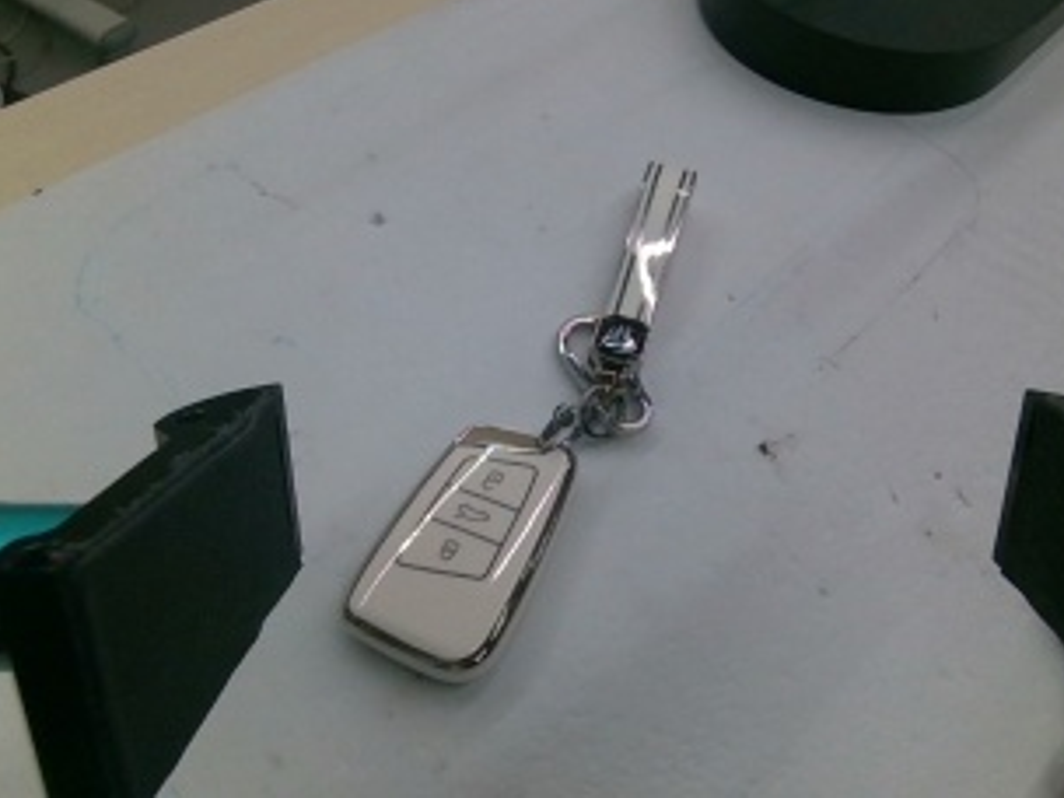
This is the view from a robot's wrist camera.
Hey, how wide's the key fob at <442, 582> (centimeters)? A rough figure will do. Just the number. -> 4
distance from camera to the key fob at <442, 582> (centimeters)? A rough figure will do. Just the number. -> 18
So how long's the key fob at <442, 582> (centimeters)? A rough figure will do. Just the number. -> 6
